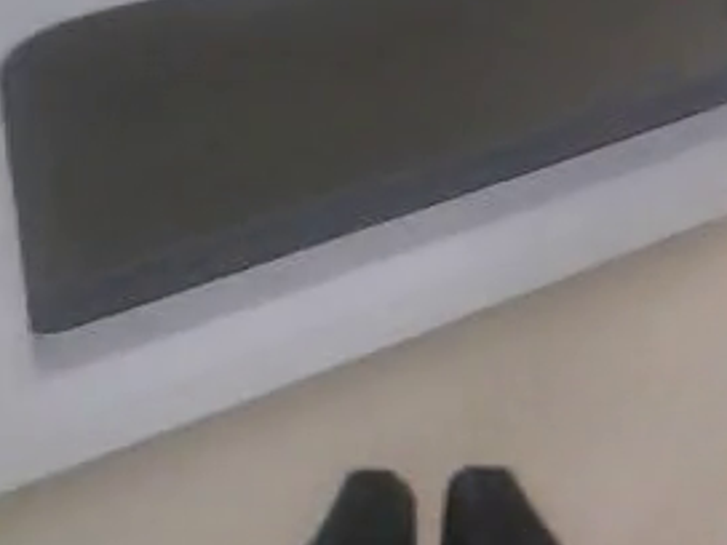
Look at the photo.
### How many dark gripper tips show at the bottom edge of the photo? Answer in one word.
Two

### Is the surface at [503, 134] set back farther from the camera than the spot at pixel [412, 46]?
Yes

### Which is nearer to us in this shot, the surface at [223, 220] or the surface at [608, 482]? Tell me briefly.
The surface at [223, 220], it seems.

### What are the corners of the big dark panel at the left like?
The upper left corner is clearly rounded, and the lower left one is tighter.

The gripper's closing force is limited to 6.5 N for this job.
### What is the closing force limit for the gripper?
6.5 N

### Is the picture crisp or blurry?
It is rather blurry, with soft edges and little fine detail.

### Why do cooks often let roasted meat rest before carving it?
Resting helps the meat hold on to its juices when it is cut.

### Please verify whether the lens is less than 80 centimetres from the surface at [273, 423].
Yes

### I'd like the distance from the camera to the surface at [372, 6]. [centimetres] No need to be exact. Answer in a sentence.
The surface at [372, 6] sits about 25 centimetres away.

